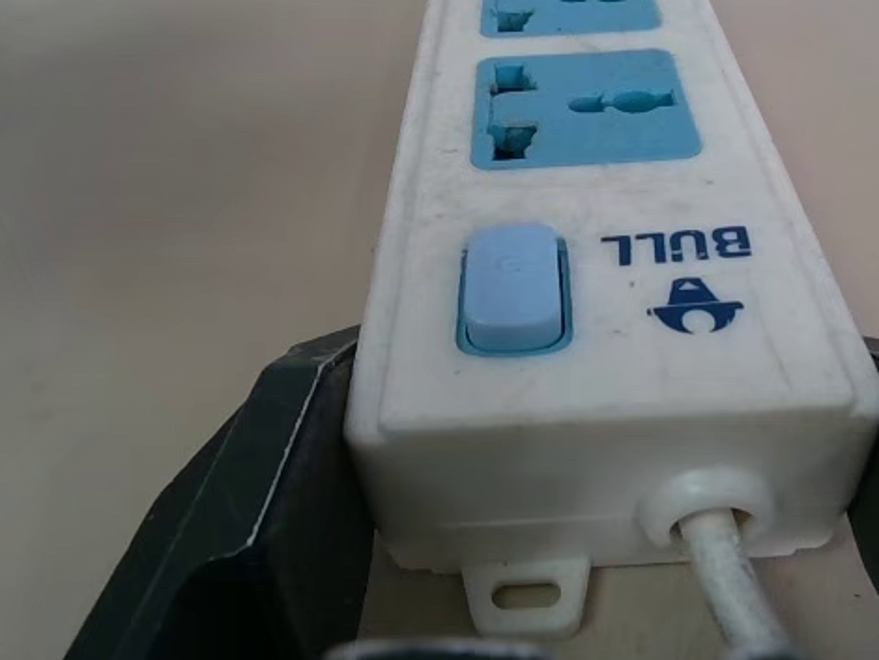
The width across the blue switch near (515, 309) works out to 1.1 centimetres.
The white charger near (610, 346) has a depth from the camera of 7.7 centimetres.
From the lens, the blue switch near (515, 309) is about 7.7 centimetres away.
